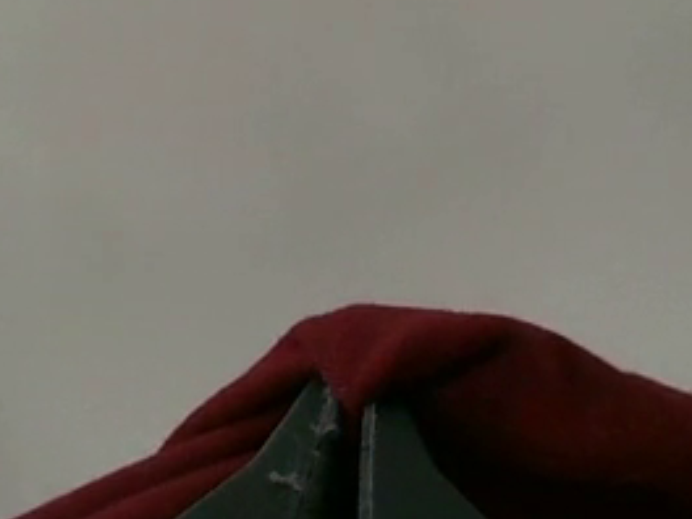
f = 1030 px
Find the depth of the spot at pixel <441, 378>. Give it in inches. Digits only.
5.2

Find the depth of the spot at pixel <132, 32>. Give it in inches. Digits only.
24.4

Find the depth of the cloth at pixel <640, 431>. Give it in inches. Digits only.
5.2

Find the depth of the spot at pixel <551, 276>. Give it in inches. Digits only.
28.3

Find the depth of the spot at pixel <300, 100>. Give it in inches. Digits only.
25.4

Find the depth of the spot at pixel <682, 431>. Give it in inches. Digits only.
5.2

